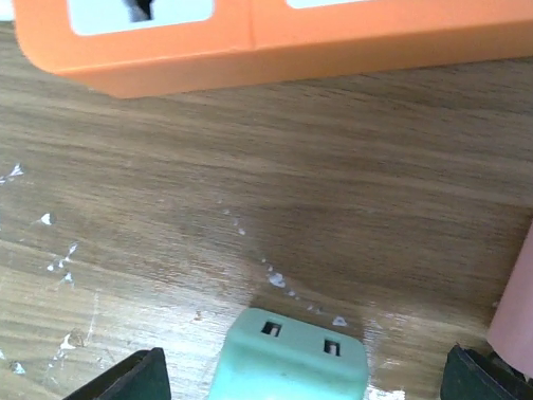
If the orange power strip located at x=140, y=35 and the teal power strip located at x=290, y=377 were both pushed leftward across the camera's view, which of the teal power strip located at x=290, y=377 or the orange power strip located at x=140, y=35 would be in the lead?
the orange power strip
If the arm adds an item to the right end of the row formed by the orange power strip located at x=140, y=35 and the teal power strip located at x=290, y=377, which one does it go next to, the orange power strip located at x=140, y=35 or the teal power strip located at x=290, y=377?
the teal power strip
